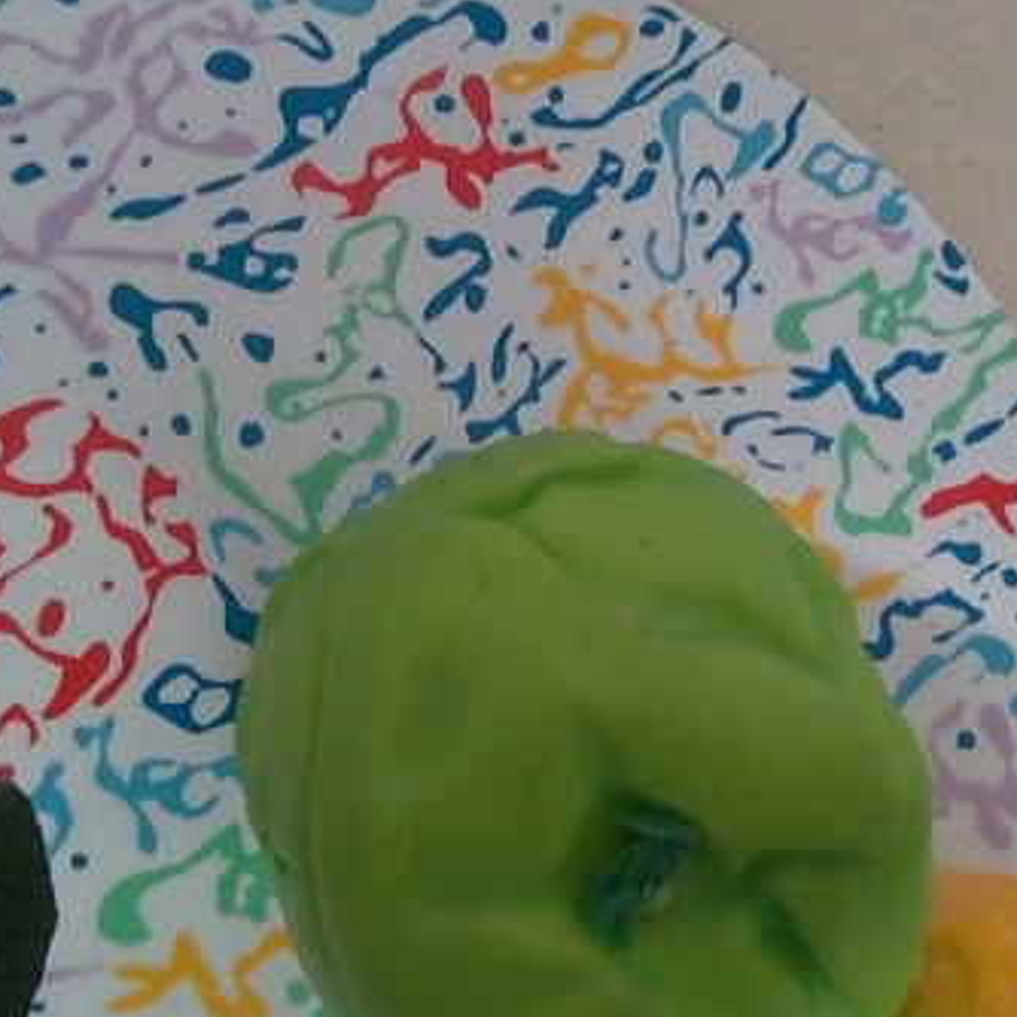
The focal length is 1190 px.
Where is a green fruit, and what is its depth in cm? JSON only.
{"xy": [589, 787], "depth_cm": 9.6}
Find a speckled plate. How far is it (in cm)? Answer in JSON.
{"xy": [68, 235], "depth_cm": 15.8}
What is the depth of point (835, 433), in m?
0.182
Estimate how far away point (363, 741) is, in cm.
9.6
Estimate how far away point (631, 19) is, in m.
0.180
